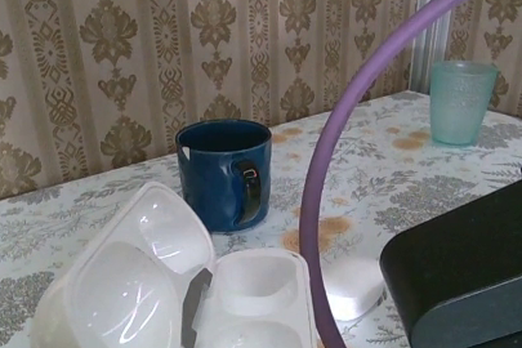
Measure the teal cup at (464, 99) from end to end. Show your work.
Physical size ~ 11.2 cm
Edges: (464, 61), (464, 145)
Size in pixels = 145 - 61 = 84 px
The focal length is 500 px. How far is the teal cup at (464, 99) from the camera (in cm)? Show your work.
Distance from the camera = focal length * physical size / size in pixels = 500 * 11.2 / 84 = 66.7 cm
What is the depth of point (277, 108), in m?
0.760
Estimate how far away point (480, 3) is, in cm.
80.4
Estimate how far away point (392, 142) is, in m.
0.677
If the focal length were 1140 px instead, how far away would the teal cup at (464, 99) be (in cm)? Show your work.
Distance from the camera = focal length * physical size / size in pixels = 1140 * 11.2 / 84 = 152.0 cm
